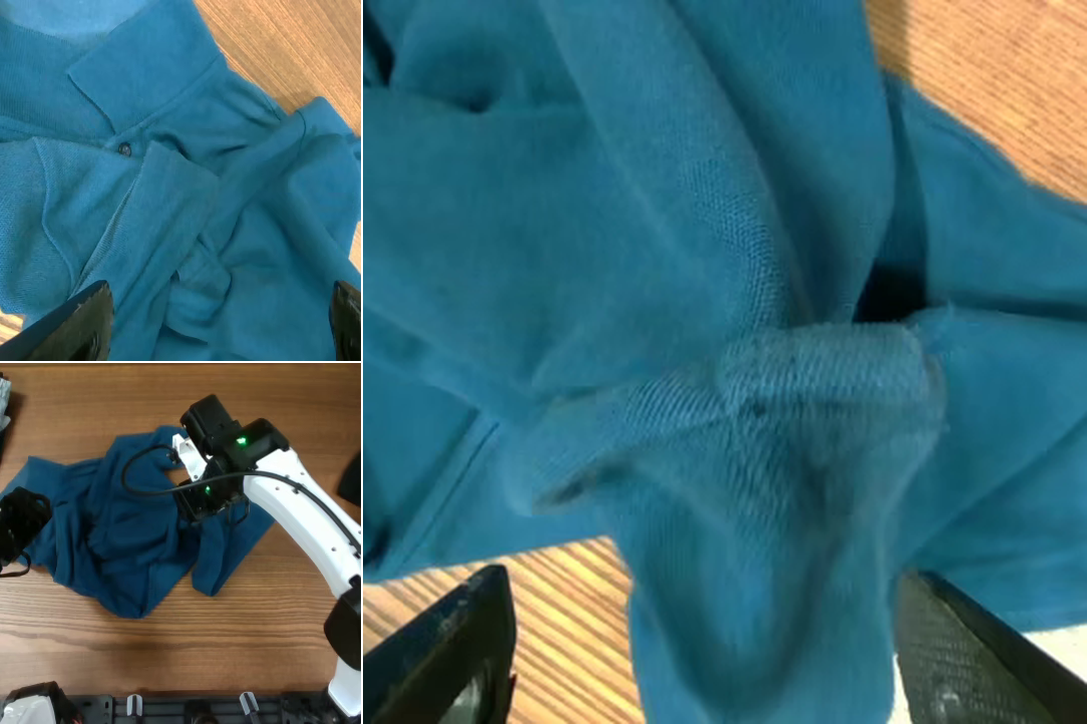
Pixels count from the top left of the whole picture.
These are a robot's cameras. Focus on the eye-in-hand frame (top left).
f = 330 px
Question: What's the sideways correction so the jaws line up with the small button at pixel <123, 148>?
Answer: 0.07 m to the left.

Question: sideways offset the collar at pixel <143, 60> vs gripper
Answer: 0.06 m to the left.

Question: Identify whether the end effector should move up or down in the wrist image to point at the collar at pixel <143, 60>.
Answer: Up.

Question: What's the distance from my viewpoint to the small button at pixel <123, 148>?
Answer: ~0.24 m.

